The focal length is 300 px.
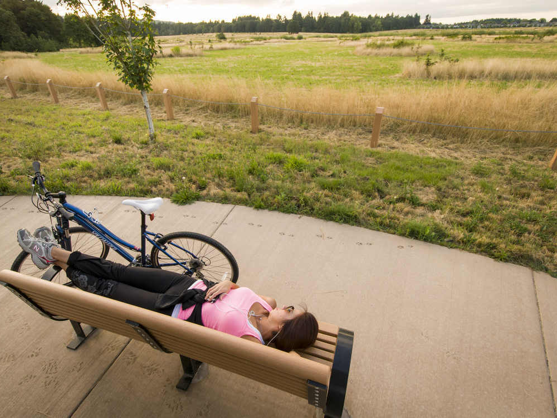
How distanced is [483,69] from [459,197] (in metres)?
14.6

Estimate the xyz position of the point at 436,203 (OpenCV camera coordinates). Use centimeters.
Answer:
(222, -8, 432)

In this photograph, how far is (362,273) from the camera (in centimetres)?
315

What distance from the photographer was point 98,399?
6.61ft

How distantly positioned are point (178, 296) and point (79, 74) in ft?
49.6

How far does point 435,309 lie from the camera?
2.77 meters

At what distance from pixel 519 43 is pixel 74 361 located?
148ft

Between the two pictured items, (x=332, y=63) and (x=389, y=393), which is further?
(x=332, y=63)

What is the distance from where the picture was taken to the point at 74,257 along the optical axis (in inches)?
86.3

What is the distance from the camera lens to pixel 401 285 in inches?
119

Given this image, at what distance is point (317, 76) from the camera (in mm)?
18425

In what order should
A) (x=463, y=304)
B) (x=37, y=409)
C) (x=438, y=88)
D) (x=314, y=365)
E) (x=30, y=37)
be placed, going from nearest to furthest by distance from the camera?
(x=314, y=365)
(x=37, y=409)
(x=463, y=304)
(x=438, y=88)
(x=30, y=37)

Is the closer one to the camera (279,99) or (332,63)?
(279,99)

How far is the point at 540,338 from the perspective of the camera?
253cm

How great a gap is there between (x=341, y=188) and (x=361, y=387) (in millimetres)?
2997

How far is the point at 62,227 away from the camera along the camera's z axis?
253 centimetres

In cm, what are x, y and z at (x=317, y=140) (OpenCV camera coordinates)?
(91, -161, 704)

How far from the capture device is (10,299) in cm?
279

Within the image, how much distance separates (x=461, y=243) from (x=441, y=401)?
203 centimetres

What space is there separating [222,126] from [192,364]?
6.89 meters

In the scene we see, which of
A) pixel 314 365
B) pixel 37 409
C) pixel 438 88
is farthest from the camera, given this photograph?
pixel 438 88

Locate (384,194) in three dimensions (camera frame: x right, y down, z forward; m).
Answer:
(1.58, -0.22, 4.58)

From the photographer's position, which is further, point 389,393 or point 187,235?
point 187,235
